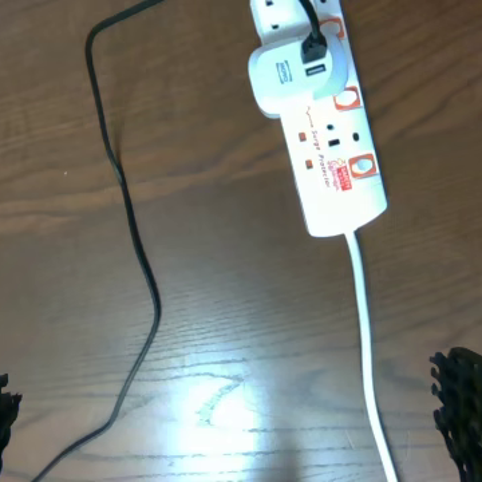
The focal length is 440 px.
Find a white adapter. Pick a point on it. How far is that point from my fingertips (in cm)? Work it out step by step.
Where the fingertips would meet: at (205, 398), depth: about 9.5 cm
White adapter: at (307, 93), depth: about 30.7 cm
Forward = object depth - fingertip depth = 30.7 - 9.5 = 21.2 cm
Right of the fingertips: about 7.2 cm
Down from the fingertips: about -13.8 cm
Straight-line distance = sqrt(forward^2 + right^2 + down^2) = sqrt(21.2^2 + 7.2^2 + (-13.8)^2) = 26.3 cm
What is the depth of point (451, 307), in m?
0.361
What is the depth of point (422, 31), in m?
0.343
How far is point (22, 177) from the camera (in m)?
0.411
